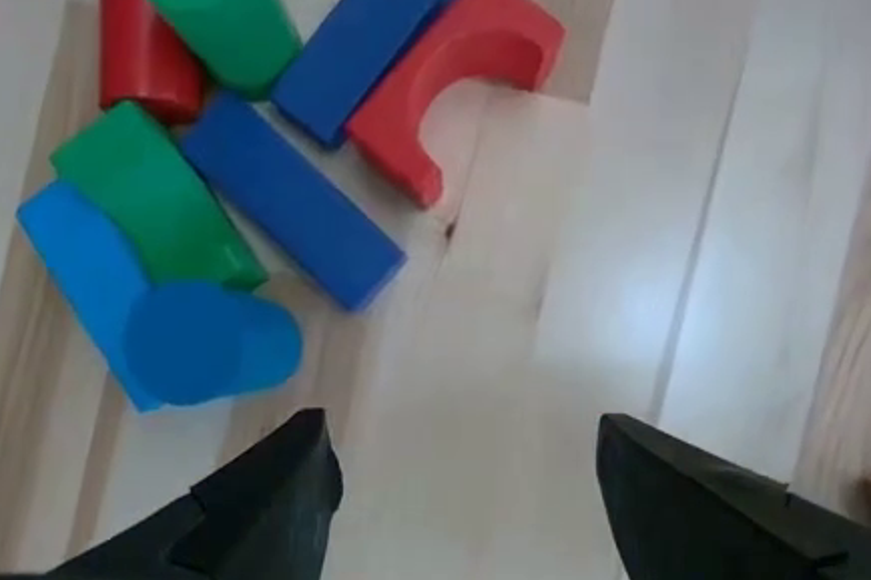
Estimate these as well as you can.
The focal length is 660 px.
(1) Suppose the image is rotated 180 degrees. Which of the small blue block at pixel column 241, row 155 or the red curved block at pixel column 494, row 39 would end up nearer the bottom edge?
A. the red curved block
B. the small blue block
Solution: A. the red curved block
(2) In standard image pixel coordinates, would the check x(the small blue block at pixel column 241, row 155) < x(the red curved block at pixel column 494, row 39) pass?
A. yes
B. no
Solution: A. yes
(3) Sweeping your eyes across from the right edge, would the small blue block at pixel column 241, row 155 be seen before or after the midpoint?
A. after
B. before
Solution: A. after
